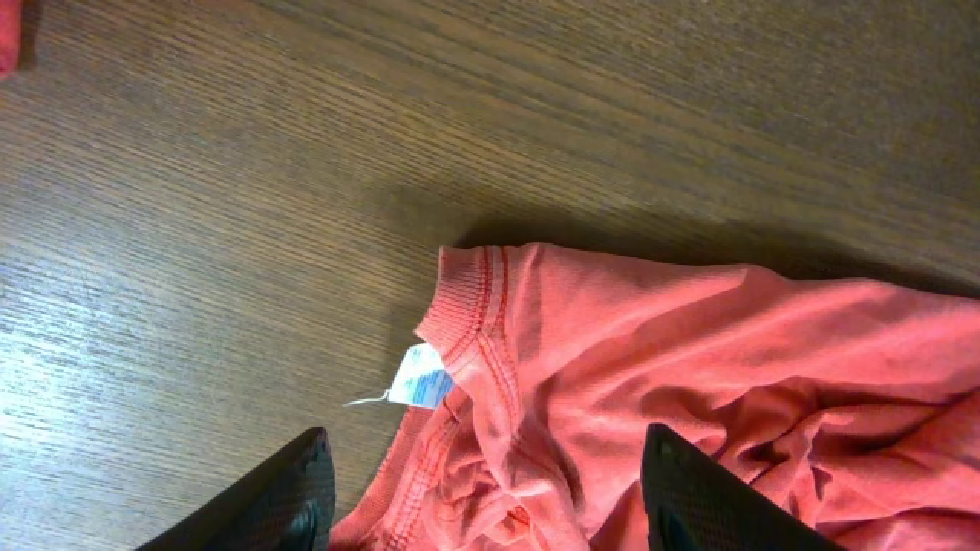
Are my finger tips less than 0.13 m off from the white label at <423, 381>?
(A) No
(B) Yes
(B)
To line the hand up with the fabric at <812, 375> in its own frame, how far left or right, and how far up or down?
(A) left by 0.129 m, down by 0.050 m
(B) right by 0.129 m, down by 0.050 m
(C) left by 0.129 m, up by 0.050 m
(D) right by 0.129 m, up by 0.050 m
(B)
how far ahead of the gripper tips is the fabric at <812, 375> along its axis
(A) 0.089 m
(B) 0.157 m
(A)
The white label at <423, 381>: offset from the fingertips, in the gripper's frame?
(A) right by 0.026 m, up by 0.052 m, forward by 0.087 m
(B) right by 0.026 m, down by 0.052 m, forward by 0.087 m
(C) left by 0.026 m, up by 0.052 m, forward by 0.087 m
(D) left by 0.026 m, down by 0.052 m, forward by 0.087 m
(D)
